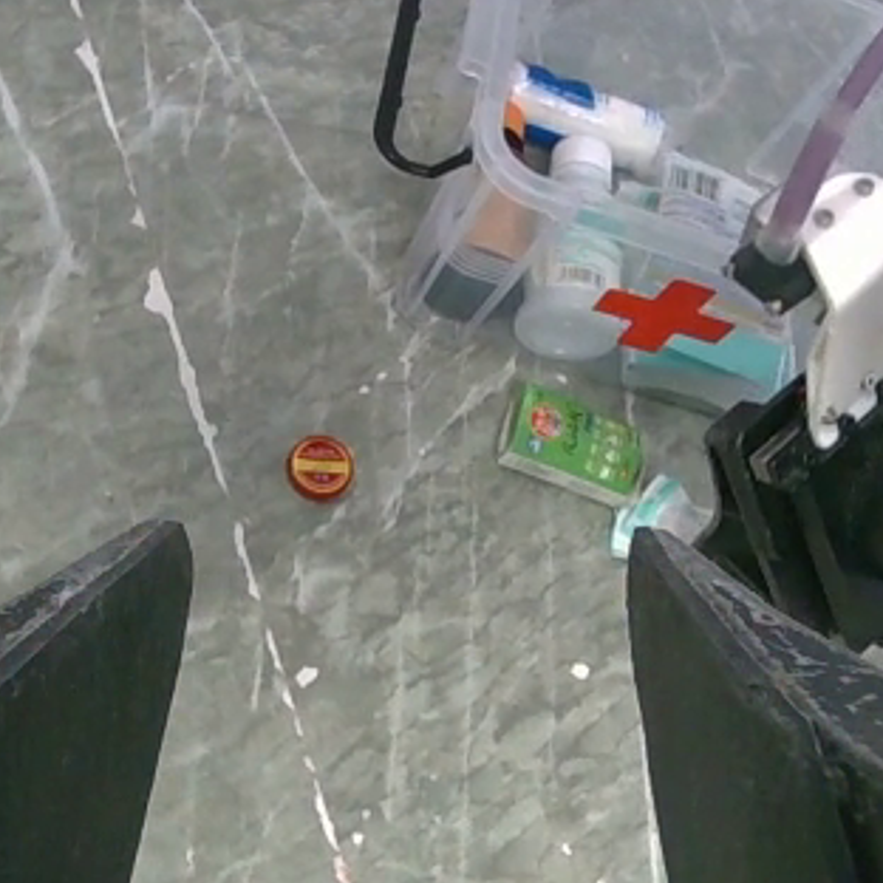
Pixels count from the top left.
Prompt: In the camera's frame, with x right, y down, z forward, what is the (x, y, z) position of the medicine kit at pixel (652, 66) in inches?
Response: (3.8, -6.7, 21.0)

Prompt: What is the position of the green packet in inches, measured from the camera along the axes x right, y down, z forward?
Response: (1.7, 0.3, 18.2)

